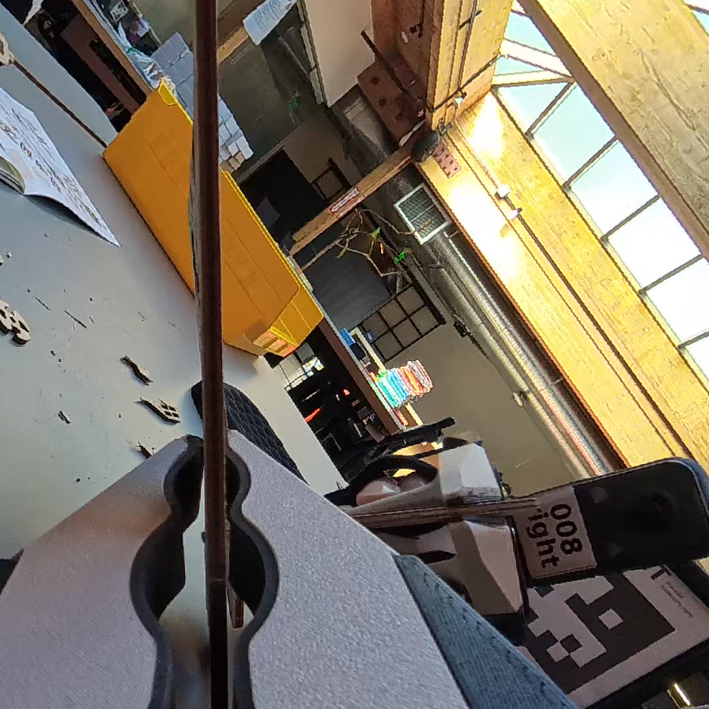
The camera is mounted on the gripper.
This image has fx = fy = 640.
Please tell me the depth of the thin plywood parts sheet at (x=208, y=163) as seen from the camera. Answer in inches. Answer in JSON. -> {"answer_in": 4}
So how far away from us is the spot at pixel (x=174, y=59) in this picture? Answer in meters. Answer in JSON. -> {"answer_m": 3.47}
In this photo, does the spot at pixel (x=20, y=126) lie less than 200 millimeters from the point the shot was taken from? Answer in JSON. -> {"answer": false}
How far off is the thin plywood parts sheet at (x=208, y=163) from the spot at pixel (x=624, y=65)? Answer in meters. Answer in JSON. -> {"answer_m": 5.18}
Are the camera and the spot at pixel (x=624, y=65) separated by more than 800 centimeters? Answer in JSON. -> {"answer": false}
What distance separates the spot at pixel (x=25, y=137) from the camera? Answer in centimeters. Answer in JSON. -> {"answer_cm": 47}
